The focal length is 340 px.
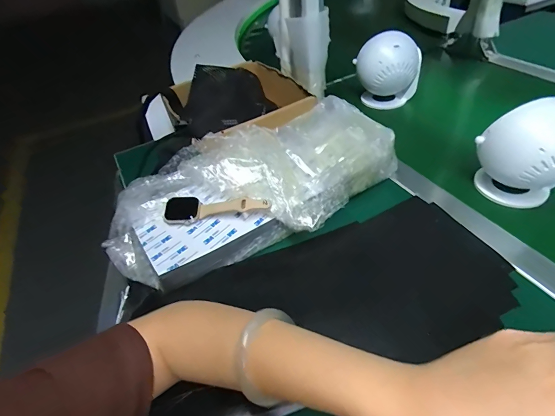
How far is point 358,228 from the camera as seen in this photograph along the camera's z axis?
0.44 m

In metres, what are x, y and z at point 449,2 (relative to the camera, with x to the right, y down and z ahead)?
(0.632, -0.757, 1.257)

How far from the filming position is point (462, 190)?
96.8cm

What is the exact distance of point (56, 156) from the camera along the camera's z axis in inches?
30.68

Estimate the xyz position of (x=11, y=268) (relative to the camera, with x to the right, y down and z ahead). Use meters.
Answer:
(-0.743, 0.170, 0.956)

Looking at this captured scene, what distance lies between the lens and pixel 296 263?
44.2cm

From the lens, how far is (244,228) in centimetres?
40.3

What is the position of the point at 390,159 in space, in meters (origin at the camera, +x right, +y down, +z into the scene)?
(0.155, -0.066, 0.472)

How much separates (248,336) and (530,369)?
0.514ft

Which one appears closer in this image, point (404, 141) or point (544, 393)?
point (544, 393)

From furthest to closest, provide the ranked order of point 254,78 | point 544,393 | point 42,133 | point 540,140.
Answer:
point 42,133
point 254,78
point 540,140
point 544,393

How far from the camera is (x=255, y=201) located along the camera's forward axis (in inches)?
15.95

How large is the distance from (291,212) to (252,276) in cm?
9.8

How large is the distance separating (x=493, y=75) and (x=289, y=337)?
0.86 metres

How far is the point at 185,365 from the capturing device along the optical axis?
25.3 centimetres

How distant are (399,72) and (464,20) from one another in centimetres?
32.0

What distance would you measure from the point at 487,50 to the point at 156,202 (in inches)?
31.27

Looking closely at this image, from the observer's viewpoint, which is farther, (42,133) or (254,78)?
(42,133)

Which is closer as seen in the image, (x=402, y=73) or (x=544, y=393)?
(x=544, y=393)

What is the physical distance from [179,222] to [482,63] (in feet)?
2.57

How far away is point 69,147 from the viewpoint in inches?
30.61

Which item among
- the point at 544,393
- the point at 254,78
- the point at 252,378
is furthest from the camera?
the point at 254,78

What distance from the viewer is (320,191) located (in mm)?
427
